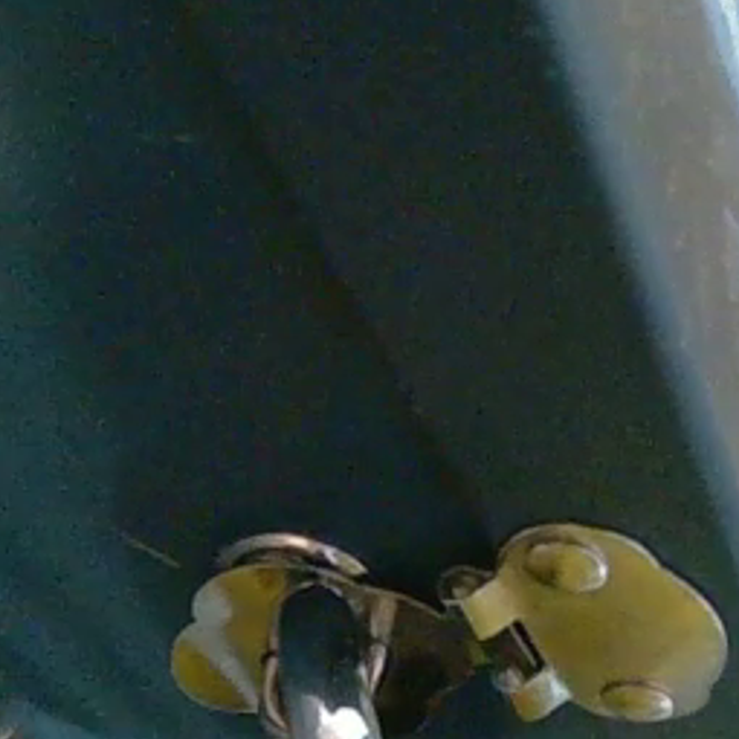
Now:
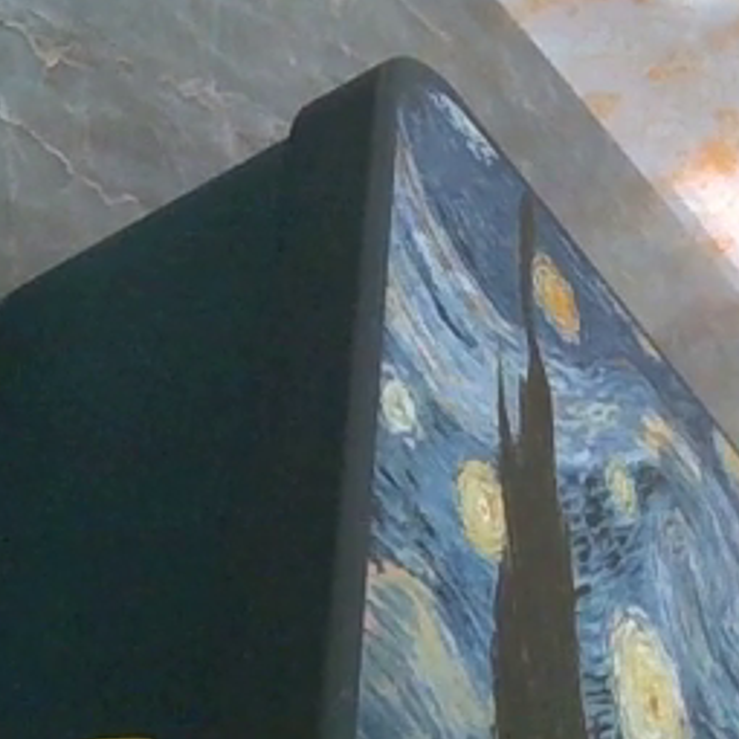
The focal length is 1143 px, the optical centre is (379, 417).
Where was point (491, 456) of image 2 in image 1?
out of view
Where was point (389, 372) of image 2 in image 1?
out of view
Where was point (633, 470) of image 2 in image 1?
out of view
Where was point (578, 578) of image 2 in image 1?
out of view
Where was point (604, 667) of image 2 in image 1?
out of view
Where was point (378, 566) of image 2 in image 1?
out of view
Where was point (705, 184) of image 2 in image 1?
out of view
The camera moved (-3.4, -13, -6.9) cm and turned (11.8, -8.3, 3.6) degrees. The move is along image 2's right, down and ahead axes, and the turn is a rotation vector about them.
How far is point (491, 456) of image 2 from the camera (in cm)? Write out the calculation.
In image 1: out of view, so can't triangulate
Depth by eye ≈ 12.7 cm
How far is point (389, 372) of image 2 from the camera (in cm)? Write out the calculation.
In image 1: out of view, so can't triangulate
Depth by eye ≈ 11.4 cm
